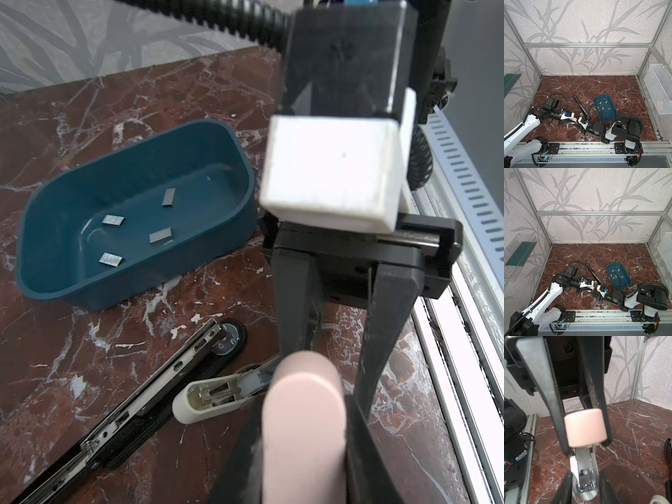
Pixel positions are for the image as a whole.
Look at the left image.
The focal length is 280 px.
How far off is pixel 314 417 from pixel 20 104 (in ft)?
2.609

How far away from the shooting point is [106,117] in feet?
1.828

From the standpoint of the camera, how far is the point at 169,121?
0.507 metres

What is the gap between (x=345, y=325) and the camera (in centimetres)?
26.8

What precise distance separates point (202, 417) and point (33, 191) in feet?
1.461

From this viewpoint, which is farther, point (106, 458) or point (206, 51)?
point (206, 51)

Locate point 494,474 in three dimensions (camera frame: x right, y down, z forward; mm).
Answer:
(184, 159, 184)

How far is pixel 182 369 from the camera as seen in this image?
0.858ft

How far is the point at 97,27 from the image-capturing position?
2.105 ft

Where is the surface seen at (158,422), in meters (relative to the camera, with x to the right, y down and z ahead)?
(-0.079, 0.141, 0.272)

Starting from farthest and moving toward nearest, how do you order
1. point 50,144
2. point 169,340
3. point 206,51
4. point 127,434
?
point 206,51 > point 50,144 > point 169,340 > point 127,434

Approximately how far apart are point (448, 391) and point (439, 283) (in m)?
0.143

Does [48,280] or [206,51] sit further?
[206,51]

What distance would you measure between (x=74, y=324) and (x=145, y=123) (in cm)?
32.2

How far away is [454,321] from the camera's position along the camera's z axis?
239mm

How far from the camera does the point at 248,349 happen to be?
28.6cm

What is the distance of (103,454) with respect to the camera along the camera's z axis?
25.7cm
